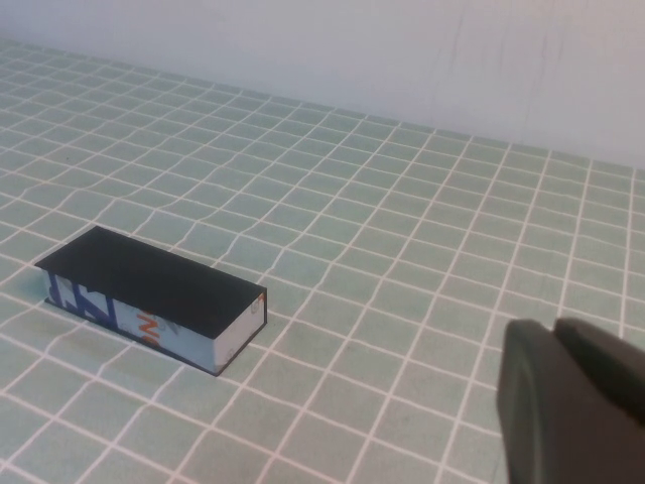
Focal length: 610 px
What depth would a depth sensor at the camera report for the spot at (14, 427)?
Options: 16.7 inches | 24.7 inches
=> 16.7 inches
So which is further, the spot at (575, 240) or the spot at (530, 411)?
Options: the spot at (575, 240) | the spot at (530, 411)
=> the spot at (575, 240)
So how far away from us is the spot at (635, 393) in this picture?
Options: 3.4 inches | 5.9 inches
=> 3.4 inches
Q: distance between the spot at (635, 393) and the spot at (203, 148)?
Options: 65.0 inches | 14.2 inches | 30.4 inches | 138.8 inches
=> 30.4 inches
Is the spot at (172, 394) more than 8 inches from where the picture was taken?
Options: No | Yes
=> Yes
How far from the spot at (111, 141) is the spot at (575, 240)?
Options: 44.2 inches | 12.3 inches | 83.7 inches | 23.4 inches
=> 23.4 inches
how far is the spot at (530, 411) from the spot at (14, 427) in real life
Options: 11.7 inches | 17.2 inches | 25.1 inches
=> 17.2 inches
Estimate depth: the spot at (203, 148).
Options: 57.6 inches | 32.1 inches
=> 32.1 inches
